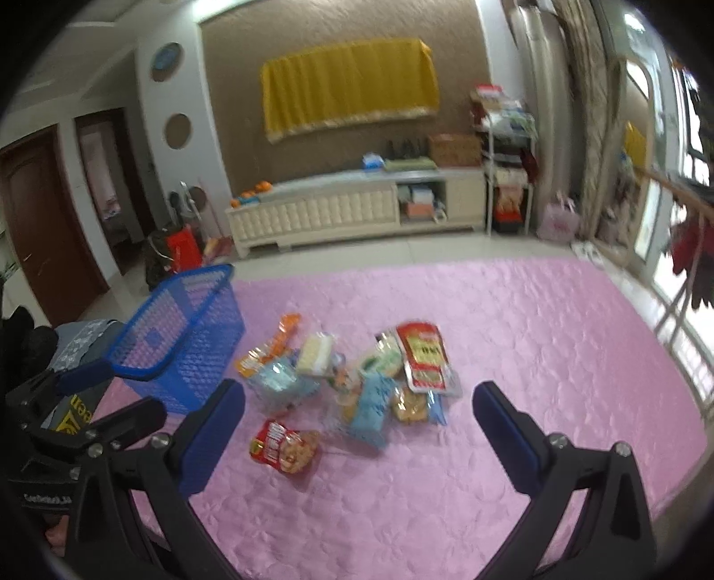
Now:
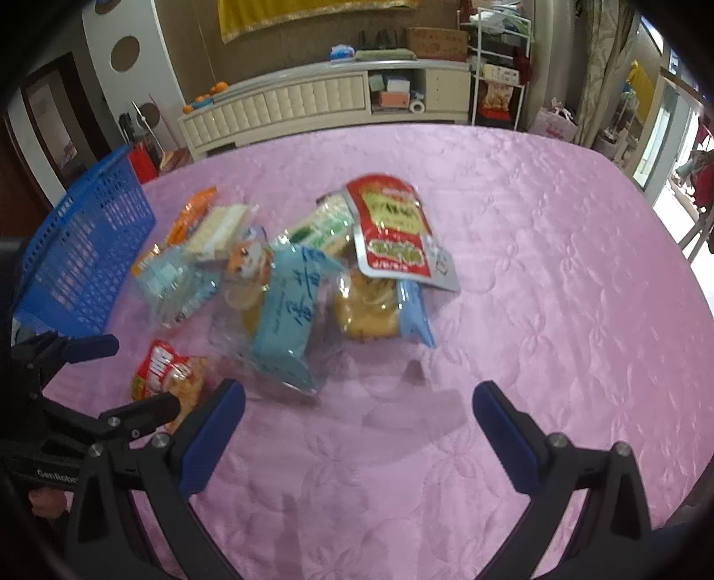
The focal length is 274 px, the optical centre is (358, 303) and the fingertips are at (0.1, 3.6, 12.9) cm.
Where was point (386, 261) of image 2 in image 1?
[422, 382]
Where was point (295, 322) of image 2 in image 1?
[377, 414]
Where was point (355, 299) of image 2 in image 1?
[405, 401]
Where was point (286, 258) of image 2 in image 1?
[371, 381]
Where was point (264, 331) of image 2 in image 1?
[358, 418]
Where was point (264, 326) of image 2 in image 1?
[358, 416]
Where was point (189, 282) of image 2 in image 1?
[298, 385]
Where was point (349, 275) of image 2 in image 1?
[401, 388]
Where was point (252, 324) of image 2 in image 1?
[350, 414]
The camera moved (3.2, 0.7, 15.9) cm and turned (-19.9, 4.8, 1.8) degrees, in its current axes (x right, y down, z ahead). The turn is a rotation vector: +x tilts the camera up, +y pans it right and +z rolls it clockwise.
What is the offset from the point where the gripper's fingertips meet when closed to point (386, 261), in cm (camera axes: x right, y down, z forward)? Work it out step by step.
Same point in image 1: (422, 382)
Lens distortion: too large to triangulate
Depth ≈ 17.0 cm
Right of the camera = (x − centre x) × depth ÷ focal length = (386 − 358) × 17.0 ÷ 274 = 1.7 cm
Down from the camera = (y − centre y) × depth ÷ focal length = (261 − 303) × 17.0 ÷ 274 = -2.6 cm
From the fingertips = (right, down, depth) − fingertips = (1.7, -2.6, 17.0) − (0.1, 3.6, 12.9) = (1.6, -6.2, 4.1) cm
Would closing now pinch that exact spot? no
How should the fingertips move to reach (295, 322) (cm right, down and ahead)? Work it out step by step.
Same point in image 1: (377, 414)
Lens distortion: small
With the camera's turn undone = (377, 414) rotated by (19.9, -4.8, -1.8) degrees = (355, 313)
Shift in x = 355 − 295 = 60 px
Pixels from centre = 355 − 358 = -3 px
Depth = (focal length × move right − pixels from centre × move ahead) ÷ shift = (274 × 3.2 − (-3) × 15.9) ÷ 60 = (876.8 − (-47.7)) ÷ 60 = 924.5 ÷ 60 = 15.4 cm
Right of the camera = (x − centre x) × depth ÷ focal length = (295 − 358) × 15.4 ÷ 274 = -3.5 cm
Down from the camera = (y − centre y) × depth ÷ focal length = (322 − 303) × 15.4 ÷ 274 = 1.1 cm
From the fingertips = (right, down, depth) − fingertips = (-3.5, 1.1, 15.4) − (0.1, 3.6, 12.9) = (-3.6, -2.5, 2.5) cm
Would closing now pinch that exact spot? no
